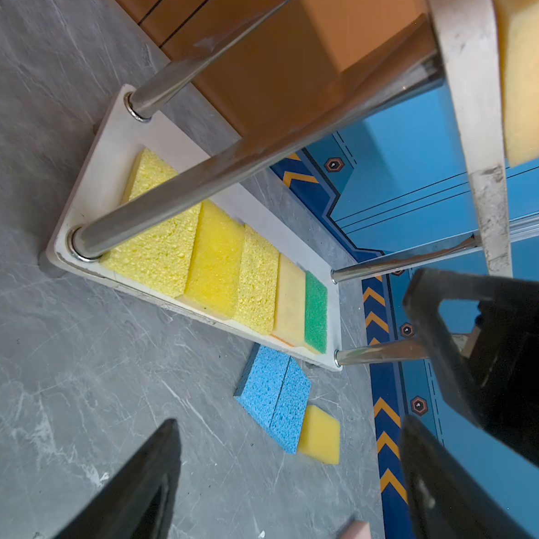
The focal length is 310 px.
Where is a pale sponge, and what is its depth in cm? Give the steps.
Position in the image: (258, 277)
Edges: (253, 329), (263, 238)
Size in the image = √((263 - 253)² + (329 - 238)²) = 92 px
Physical size ≈ 12.2 cm
Distance = focal length · physical size / size in the image = 310 · 12.2 / 92 = 41.1 cm
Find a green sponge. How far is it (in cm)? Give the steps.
Position in the image: (316, 292)
Edges: (315, 352), (316, 279)
Size in the image = √((316 - 315)² + (352 - 279)²) = 73 px
Physical size ≈ 11.7 cm
Distance = focal length · physical size / size in the image = 310 · 11.7 / 73 = 49.7 cm
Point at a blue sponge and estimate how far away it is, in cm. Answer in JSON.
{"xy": [258, 391], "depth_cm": 45.2}
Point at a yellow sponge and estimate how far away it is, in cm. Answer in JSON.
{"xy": [319, 439], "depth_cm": 53.8}
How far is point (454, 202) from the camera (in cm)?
80.2
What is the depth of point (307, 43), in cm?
49.4
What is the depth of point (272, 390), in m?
0.481
